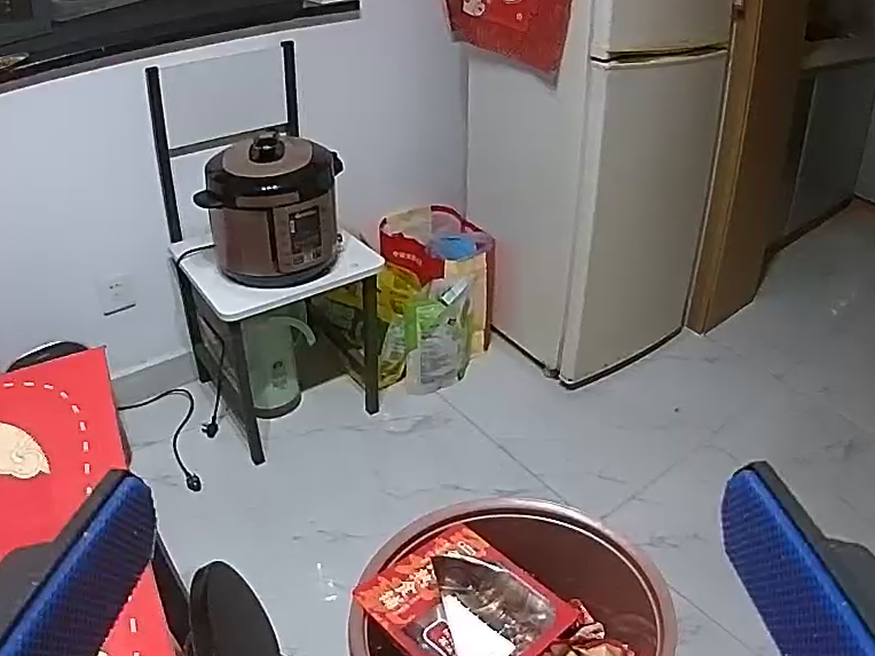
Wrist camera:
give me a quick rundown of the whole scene It's an indoor room with a pale marble-look tiled floor, a white fridge at the back and a brown and black cooker on a white-seated chair. Bags sit on the floor between the chair and the fridge, and a red covering is at the left edge. A round bin with a red box in it is at the bottom, between two blue gripper fingers.
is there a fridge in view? Yes, there is.
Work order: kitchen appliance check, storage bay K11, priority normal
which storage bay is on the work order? K11
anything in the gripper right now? No, it's open and empty.
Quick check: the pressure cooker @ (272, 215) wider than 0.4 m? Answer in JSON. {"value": false}
